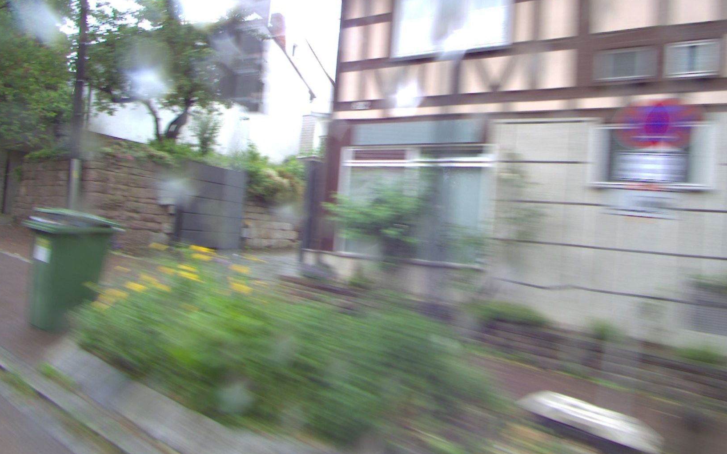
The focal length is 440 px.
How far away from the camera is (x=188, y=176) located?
11.8 meters

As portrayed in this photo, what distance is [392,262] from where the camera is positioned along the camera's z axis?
6.66 metres

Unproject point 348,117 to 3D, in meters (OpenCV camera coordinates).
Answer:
(-0.25, -1.82, 7.62)

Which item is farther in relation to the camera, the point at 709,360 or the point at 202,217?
the point at 202,217

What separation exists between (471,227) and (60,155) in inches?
417

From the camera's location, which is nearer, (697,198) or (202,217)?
(697,198)

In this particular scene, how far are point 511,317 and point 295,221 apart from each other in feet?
35.7

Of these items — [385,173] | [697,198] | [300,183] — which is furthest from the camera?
[300,183]

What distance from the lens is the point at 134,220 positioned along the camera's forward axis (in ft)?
36.4

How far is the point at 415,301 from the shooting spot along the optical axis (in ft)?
21.3

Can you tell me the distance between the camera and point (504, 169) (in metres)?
6.22

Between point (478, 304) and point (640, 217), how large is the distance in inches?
110

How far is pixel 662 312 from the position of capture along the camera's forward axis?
5.27 meters

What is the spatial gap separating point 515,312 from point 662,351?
170cm

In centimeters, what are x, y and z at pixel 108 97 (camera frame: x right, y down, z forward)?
(-666, -329, 1189)

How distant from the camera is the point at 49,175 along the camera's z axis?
38.7ft

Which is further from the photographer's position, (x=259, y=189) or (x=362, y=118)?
(x=259, y=189)

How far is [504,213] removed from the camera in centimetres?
601

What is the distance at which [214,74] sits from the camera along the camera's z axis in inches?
133

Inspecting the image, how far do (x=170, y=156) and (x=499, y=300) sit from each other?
9666 millimetres

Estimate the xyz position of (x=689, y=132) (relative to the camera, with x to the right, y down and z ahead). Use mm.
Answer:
(2470, -689, 3192)

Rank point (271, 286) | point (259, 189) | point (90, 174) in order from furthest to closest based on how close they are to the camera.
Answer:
point (259, 189)
point (90, 174)
point (271, 286)

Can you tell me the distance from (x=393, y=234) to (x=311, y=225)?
12.6ft
